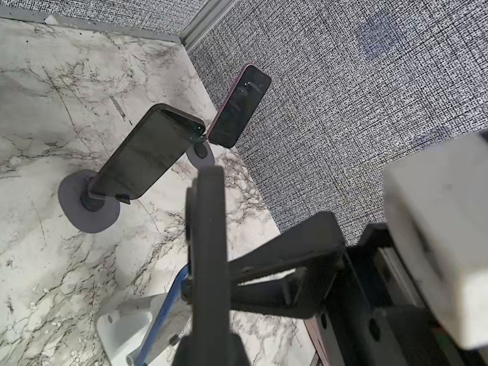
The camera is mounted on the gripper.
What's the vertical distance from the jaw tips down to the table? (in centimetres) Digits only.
29.8
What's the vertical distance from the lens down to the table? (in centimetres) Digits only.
37.6
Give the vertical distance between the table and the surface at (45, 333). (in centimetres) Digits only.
0.0
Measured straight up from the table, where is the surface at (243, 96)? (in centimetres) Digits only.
14.1
